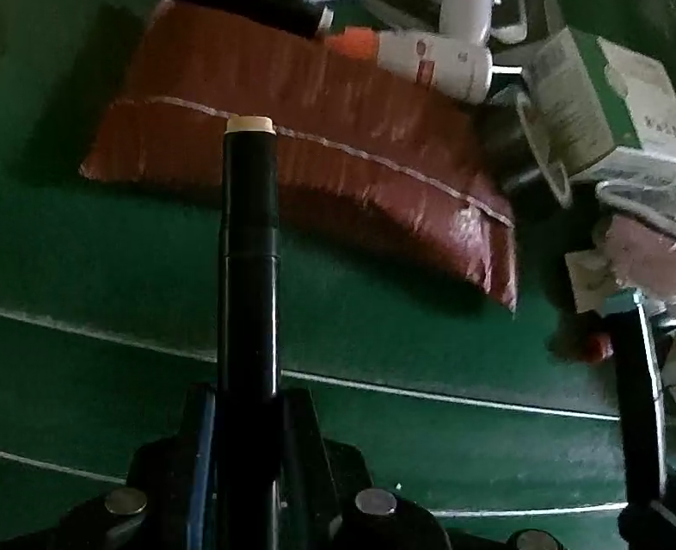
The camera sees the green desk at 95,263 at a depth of 6.4 inches.
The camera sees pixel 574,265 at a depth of 9.6 inches.
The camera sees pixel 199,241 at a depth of 7.0 inches.
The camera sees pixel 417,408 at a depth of 7.7 inches.
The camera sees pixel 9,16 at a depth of 6.6 inches.
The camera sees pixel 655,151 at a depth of 9.3 inches.
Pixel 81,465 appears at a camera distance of 5.7 inches.
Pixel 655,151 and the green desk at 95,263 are 10.5 inches apart.
